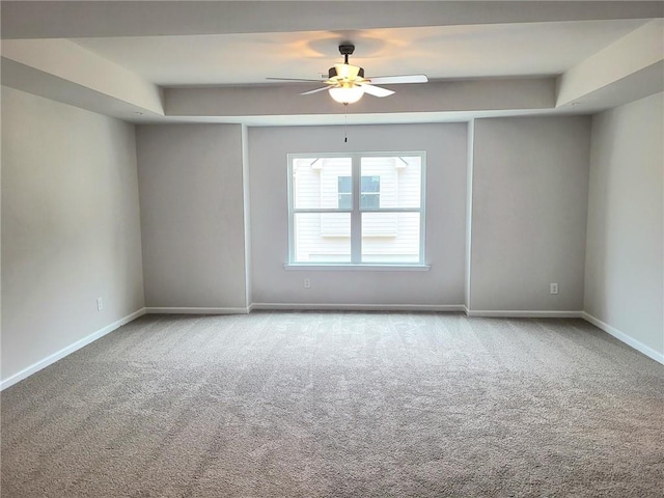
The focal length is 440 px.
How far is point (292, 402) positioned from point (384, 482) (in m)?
1.04

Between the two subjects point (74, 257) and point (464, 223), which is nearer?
point (74, 257)

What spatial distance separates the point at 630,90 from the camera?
3.71 m

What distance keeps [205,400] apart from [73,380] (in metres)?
1.23

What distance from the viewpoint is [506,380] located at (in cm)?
344

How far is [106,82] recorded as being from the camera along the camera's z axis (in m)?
3.65

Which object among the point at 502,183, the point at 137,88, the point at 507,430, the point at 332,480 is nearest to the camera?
the point at 332,480

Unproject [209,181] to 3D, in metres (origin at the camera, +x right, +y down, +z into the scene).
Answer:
(-1.47, -0.81, 5.31)

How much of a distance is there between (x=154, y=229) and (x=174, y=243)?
304 mm

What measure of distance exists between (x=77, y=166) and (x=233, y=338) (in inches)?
87.8

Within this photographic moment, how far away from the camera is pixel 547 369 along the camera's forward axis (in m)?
3.65

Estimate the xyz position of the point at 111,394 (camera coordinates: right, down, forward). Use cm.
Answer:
(-162, 107, 327)

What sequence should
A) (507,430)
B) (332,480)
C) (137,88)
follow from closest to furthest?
(332,480) → (507,430) → (137,88)

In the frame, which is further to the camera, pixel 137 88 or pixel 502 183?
pixel 502 183

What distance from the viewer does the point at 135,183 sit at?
17.4 ft

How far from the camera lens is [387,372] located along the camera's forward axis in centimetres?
361

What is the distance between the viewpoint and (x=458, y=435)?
266 cm

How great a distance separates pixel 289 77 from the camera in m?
4.20

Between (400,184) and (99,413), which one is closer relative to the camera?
(99,413)

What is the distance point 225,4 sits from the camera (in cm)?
213

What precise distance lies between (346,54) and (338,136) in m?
2.11

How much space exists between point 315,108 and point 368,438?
10.9ft

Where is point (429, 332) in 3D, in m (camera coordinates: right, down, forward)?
(1.02, 0.88, 4.66)
